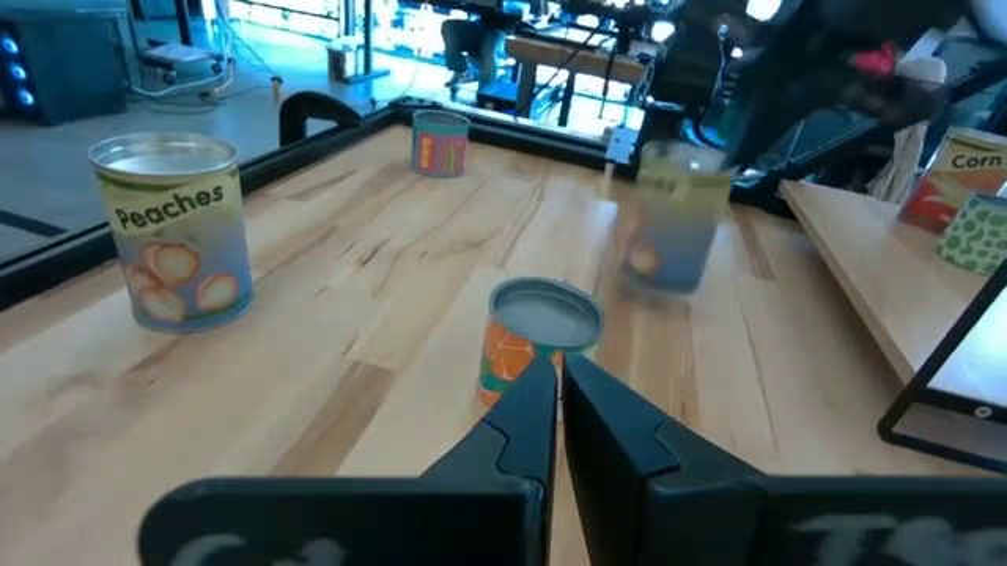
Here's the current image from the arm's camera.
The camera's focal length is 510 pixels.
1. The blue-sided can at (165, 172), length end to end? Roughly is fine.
About 0.12 meters.
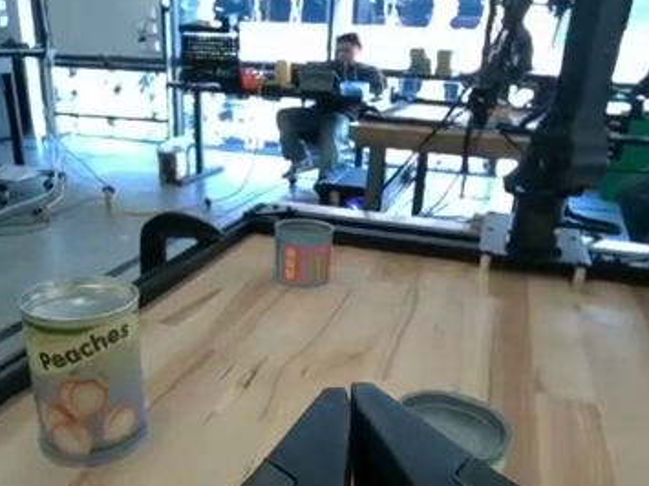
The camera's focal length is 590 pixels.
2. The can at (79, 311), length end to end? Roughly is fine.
About 0.12 meters.
